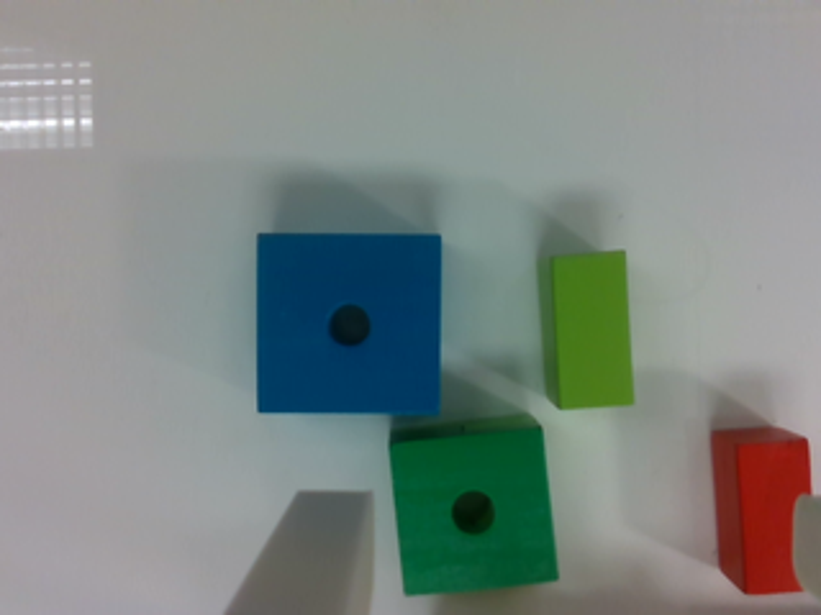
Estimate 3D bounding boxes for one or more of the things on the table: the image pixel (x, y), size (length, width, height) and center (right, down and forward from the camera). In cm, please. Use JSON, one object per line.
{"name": "blue block", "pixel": [350, 324], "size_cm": [6.9, 6.9, 2.9], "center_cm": [-2.4, 0.6, 31.3]}
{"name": "green block with hole", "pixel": [473, 500], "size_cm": [6.3, 5.9, 2.9], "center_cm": [2.4, 7.7, 31.7]}

